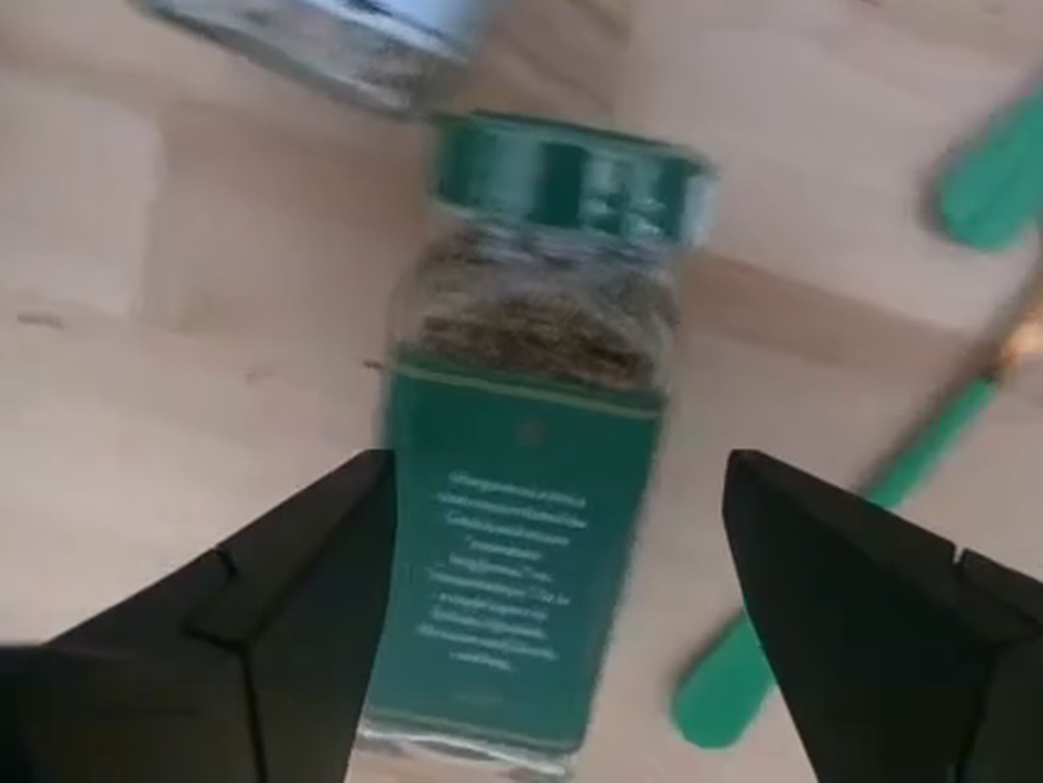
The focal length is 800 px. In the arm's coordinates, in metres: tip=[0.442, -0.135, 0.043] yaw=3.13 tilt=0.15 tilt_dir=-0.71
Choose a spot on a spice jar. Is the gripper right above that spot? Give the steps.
Spice jar: pixel (526, 413)
Going straight down, the gripper lands at: (568, 479)
Offset right in the image ≈ -0.006 m
Offset up in the image ≈ 0.010 m
Image right, in the arm's axes = (cos(yaw), sin(yaw)) = (cos(3.13), sin(3.13)) = (-1.000, 0.012)
Image up, in the arm's axes = (-sin(yaw), cos(yaw)) = (-0.012, -1.000)
Move = offset right * image right + offset up * image up = -0.006 * (-1.000, 0.012) + 0.010 * (-0.012, -1.000) = (0.006, -0.010) m
New position = tip + move = (0.442, -0.135) + (0.006, -0.010) = (0.448, -0.145) m
Distance to move = sqrt(0.006^2 + (-0.010)^2) = 0.012 m
Lined up (within 0.02 m)? 0.012 < 0.02, so yes
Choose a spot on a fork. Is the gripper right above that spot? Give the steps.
Fork: pixel (1041, 320)
Going straight down, the gripper lands at: (568, 479)
Offset right in the image ≈ 0.084 m
Offset up in the image ≈ 0.015 m
Image right, in the arm's axes = (cos(yaw), sin(yaw)) = (cos(3.13), sin(3.13)) = (-1.000, 0.012)
Image up, in the arm's axes = (-sin(yaw), cos(yaw)) = (-0.012, -1.000)
Move = offset right * image right + offset up * image up = 0.084 * (-1.000, 0.012) + 0.015 * (-0.012, -1.000) = (-0.084, -0.014) m
New position = tip + move = (0.442, -0.135) + (-0.084, -0.014) = (0.358, -0.149) m
Distance to move = sqrt((-0.084)^2 + (-0.014)^2) = 0.085 m
Lined up (within 0.02 m)? 0.085 >= 0.02, so no
